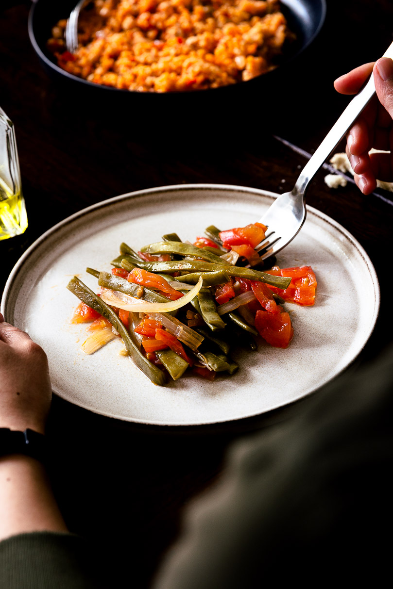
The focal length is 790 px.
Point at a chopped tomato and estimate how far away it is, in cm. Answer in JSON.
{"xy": [153, 282], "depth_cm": 56.1}
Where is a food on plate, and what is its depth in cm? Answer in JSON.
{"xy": [191, 302], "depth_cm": 54.8}
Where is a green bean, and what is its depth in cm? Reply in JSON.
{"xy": [211, 269], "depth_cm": 56.1}
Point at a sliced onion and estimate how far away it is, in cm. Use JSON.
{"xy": [145, 305], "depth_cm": 54.1}
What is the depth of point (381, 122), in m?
0.671
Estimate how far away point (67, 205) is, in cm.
68.8
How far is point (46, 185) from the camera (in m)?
0.710
